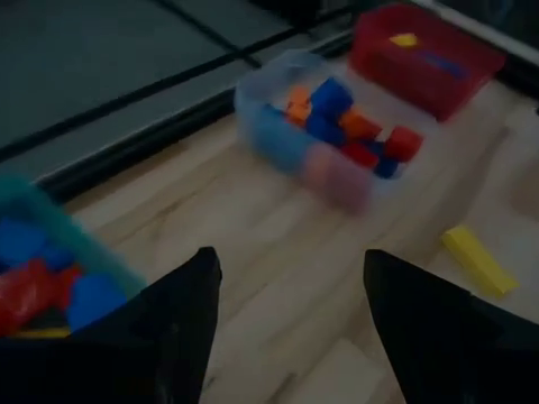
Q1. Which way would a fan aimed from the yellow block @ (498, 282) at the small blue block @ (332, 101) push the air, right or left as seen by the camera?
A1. left

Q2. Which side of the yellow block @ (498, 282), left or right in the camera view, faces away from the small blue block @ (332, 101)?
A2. right

